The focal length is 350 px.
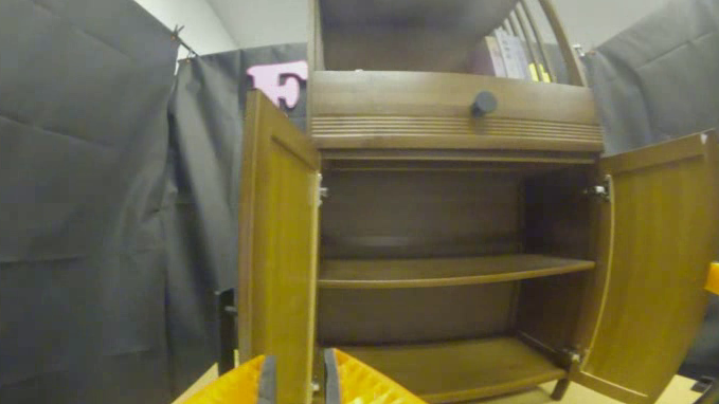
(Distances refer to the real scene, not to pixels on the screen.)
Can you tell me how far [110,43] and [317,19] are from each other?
838 mm

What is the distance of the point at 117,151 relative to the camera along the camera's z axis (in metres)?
0.939

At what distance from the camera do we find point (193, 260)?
1197 millimetres

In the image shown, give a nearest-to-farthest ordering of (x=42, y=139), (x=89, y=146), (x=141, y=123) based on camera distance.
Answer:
(x=42, y=139) < (x=89, y=146) < (x=141, y=123)

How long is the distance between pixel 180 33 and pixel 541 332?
2.084 meters

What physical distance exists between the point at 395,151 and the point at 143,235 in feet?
3.255

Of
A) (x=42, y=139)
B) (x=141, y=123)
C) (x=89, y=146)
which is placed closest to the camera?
(x=42, y=139)

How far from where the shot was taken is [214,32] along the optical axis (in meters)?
2.306

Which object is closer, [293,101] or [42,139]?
[42,139]

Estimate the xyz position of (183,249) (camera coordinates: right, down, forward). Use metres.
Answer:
(-0.673, 0.219, 1.178)

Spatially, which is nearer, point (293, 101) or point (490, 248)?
point (490, 248)

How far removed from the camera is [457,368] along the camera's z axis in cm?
69.8

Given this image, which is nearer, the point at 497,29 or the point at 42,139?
the point at 42,139

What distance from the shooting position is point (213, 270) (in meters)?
1.195

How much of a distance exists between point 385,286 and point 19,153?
0.938 metres

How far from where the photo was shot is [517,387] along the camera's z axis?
22.47 inches

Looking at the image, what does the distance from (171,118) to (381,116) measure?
114.7 cm

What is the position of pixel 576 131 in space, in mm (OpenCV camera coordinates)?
(455, -149, 579)

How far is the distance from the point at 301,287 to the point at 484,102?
0.445m

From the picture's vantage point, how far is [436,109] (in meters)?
0.574

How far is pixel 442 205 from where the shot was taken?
0.916 m

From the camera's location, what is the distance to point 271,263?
32.3cm

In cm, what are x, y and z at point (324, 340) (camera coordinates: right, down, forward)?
(-8.1, 44.0, 87.6)
